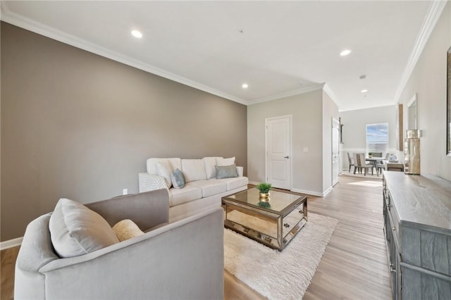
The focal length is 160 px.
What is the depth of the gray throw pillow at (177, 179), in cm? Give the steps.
Endpoints: (176, 168), (180, 188)
Real size ≈ 35.3 cm
Size in pixels = √((180 − 176)² + (188 − 168)²) = 20 px
Distance = focal length × real size / size in pixels = 160 × 35.3 / 20 = 282.4 cm
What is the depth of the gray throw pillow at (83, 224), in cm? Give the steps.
Endpoints: (50, 239), (118, 239)
Real size ≈ 30.7 cm
Size in pixels = 118 − 50 = 68 px
Distance = focal length × real size / size in pixels = 160 × 30.7 / 68 = 72.2 cm
